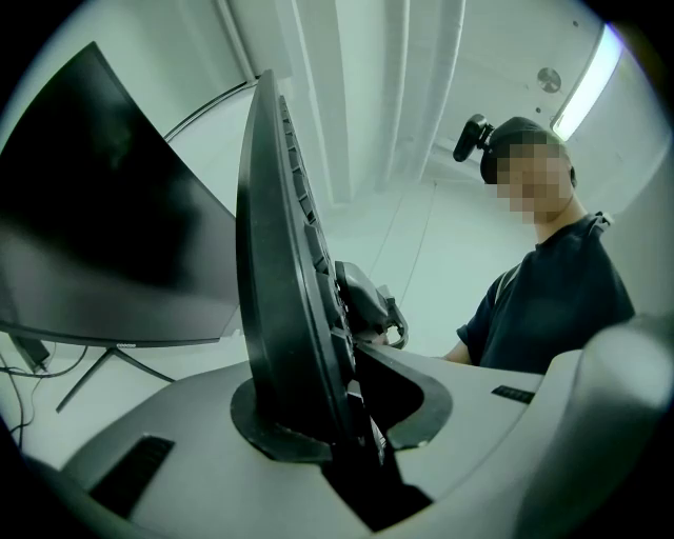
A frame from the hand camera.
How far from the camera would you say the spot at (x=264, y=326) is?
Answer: 6.2 cm
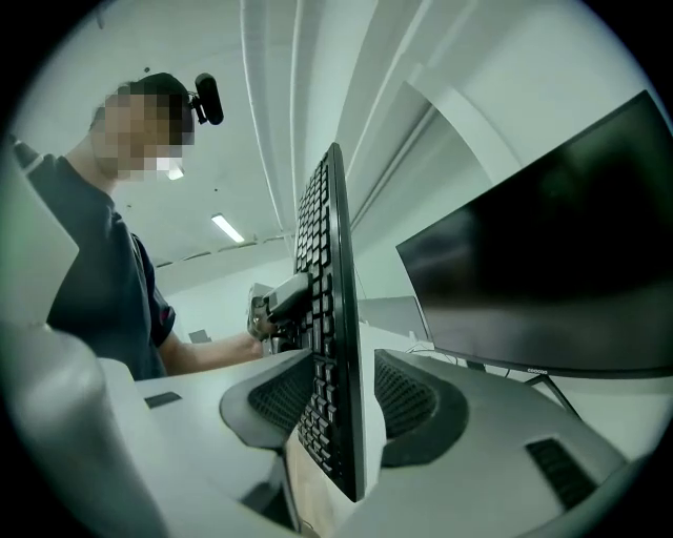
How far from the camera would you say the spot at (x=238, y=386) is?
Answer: 4.9 cm
